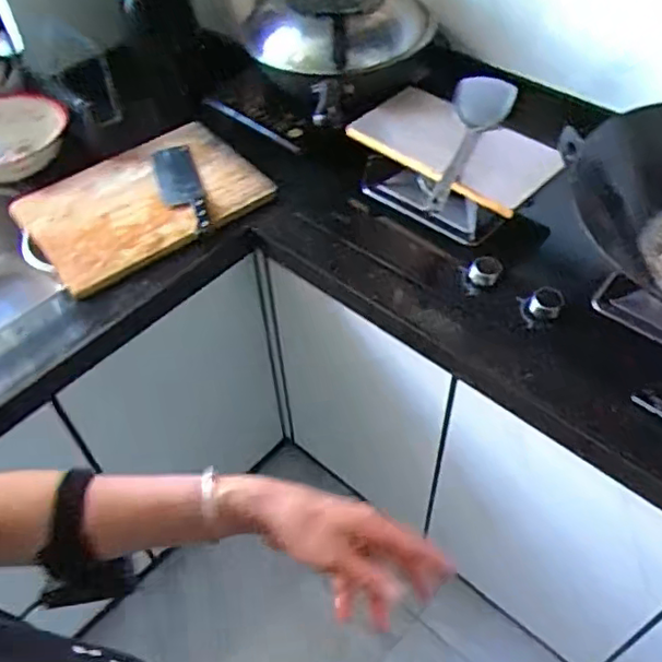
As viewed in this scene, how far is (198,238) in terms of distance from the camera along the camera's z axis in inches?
42.11

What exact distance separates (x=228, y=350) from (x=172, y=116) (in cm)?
50.9

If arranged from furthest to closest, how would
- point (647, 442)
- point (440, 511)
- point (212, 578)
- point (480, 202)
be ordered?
point (212, 578)
point (440, 511)
point (480, 202)
point (647, 442)

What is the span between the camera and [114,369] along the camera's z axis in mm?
1045

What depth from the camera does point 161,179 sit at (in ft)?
3.802

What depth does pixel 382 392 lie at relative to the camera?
40.38 inches

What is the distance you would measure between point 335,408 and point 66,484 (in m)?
0.603

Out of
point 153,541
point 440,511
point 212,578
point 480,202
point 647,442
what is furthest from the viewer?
point 212,578

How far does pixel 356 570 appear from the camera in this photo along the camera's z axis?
46.9 centimetres

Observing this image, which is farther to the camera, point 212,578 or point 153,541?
point 212,578

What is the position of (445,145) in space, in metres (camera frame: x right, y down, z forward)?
(0.190, -0.308, 1.102)

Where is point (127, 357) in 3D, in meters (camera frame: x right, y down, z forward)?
(-0.325, 0.043, 1.058)

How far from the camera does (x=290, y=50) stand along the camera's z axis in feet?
3.702

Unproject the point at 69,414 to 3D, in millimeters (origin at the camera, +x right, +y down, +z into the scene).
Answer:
(-402, 128, 1019)

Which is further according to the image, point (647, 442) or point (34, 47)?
point (34, 47)

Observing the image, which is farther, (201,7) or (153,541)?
(201,7)

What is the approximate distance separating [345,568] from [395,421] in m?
0.587

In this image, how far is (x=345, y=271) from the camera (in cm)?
109.7

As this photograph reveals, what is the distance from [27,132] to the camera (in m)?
1.234

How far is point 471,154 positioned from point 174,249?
1.672 feet

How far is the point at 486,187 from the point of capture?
1078mm

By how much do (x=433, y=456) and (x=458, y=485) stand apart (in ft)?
0.294

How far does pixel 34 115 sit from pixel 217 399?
0.652 meters
